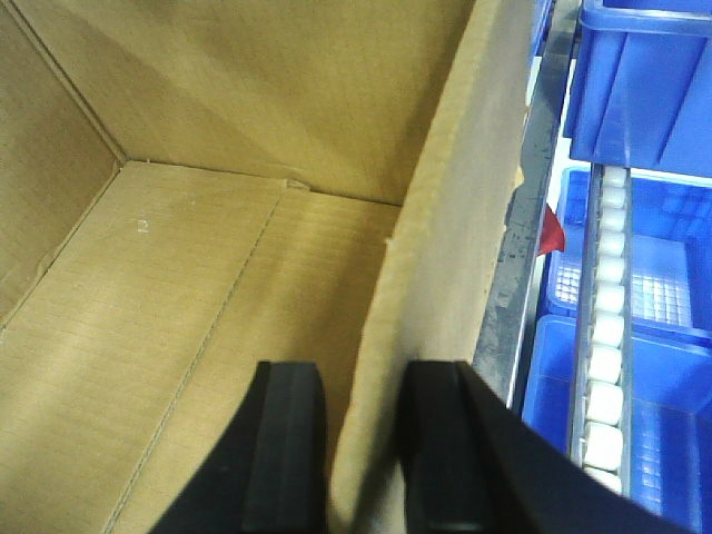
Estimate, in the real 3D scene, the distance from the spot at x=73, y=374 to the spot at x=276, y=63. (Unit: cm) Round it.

22

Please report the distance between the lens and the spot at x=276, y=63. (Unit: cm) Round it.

29

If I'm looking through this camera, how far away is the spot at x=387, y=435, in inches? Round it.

4

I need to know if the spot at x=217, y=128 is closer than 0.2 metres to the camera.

no

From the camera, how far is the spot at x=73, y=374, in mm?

329

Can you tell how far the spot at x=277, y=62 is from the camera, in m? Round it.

0.29

